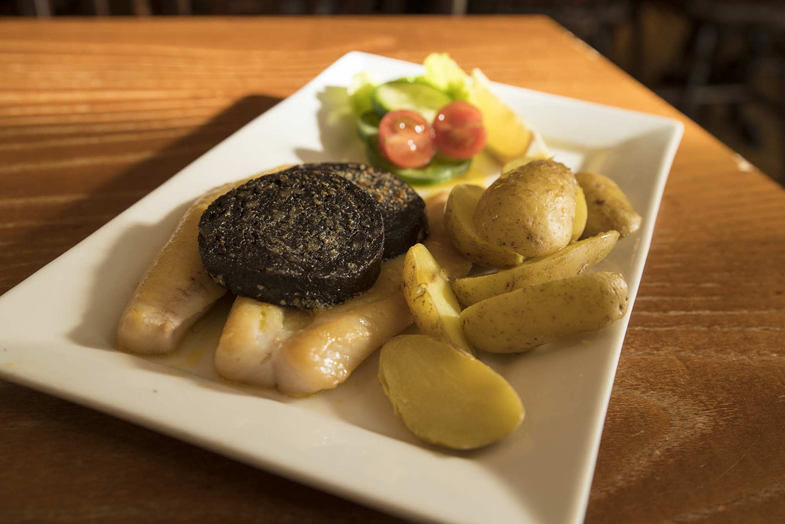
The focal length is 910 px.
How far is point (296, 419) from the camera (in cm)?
27.6
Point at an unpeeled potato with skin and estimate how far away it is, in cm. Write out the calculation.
Position in the image: (545, 312)
Endpoints: (464, 332), (627, 291)
Size in pixels = sqrt((627 - 464)^2 + (332 - 291)^2) = 168 px
Physical size: about 5.6 cm
Depth = focal length * physical size / size in pixels = 910 * 5.6 / 168 = 30.3 cm
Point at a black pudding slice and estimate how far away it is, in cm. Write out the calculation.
Position in the image: (294, 238)
Endpoints: (198, 238), (384, 238)
Size in pixels = 384 - 198 = 186 px
Physical size: about 6.5 cm
Depth = focal length * physical size / size in pixels = 910 * 6.5 / 186 = 31.8 cm
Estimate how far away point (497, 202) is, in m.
0.336
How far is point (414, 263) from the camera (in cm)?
31.9
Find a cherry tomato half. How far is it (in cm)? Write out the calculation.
Position in the image: (406, 138)
Endpoints: (385, 113), (426, 162)
Size in pixels = sqrt((426 - 385)^2 + (162 - 113)^2) = 64 px
Physical size: about 3.1 cm
Depth = focal length * physical size / size in pixels = 910 * 3.1 / 64 = 44.1 cm
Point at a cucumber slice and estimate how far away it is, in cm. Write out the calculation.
Position in the image: (420, 173)
Endpoints: (368, 160), (467, 170)
Size in pixels = sqrt((467 - 368)^2 + (170 - 160)^2) = 100 px
Physical size: about 4.9 cm
Depth = focal length * physical size / size in pixels = 910 * 4.9 / 100 = 44.6 cm
